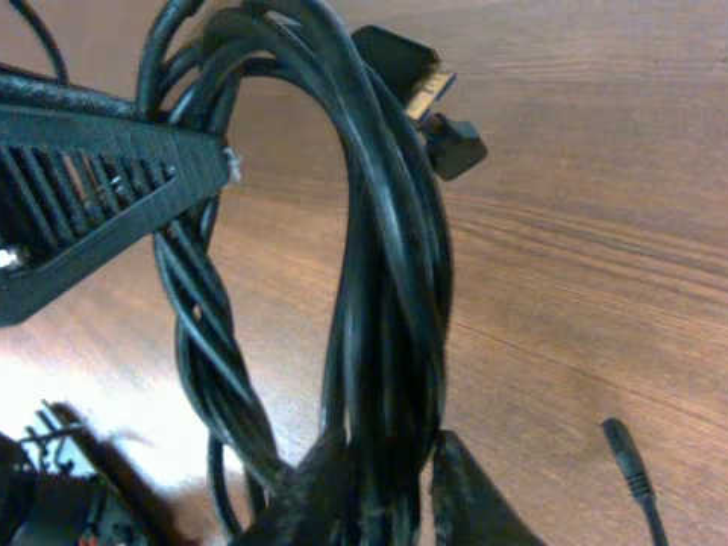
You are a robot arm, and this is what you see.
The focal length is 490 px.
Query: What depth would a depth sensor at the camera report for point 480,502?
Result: Roughly 6.4 centimeters from the viewpoint.
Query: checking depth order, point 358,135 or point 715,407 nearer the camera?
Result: Pretty sure it's point 358,135.
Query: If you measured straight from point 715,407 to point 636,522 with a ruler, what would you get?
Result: Around 7.5 centimeters.
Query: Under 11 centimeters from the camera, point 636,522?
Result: No
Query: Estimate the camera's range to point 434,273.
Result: It's about 9.4 centimeters away.
